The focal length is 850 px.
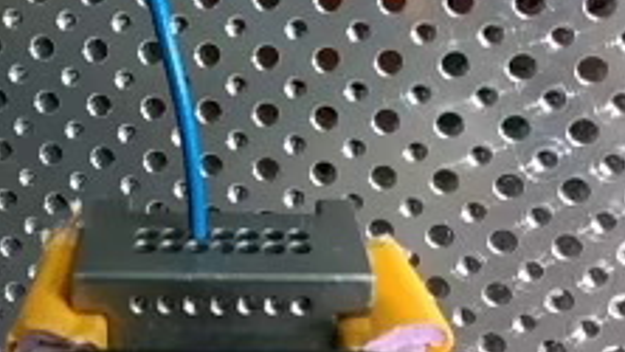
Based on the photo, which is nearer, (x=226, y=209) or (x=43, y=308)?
(x=43, y=308)

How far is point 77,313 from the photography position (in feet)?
0.371

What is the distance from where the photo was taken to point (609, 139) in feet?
0.919

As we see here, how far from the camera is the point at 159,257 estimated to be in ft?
0.378

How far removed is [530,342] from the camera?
12.20 inches

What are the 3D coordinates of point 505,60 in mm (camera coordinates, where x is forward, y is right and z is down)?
(274, 60, -36)

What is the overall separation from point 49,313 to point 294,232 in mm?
36

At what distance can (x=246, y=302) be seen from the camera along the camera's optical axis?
115 millimetres

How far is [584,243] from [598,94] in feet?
0.168

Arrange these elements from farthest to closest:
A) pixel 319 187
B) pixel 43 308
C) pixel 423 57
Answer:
pixel 319 187
pixel 423 57
pixel 43 308

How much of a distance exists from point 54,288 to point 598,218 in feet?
0.710

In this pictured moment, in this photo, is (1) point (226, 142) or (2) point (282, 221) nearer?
(2) point (282, 221)

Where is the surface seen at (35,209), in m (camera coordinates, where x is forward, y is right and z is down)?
(0.313, -0.105, 0.013)

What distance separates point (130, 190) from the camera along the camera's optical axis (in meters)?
0.307

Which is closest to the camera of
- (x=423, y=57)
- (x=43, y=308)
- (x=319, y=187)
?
(x=43, y=308)

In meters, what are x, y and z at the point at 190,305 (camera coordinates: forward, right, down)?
(0.114, -0.017, 0.018)

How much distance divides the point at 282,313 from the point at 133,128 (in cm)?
19.3

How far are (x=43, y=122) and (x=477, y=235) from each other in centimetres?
15.7

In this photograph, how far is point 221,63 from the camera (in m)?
0.283

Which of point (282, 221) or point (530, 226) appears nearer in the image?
point (282, 221)

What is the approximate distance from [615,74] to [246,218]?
0.182 m

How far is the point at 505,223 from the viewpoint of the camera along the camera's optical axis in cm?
29.4

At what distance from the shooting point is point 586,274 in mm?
300
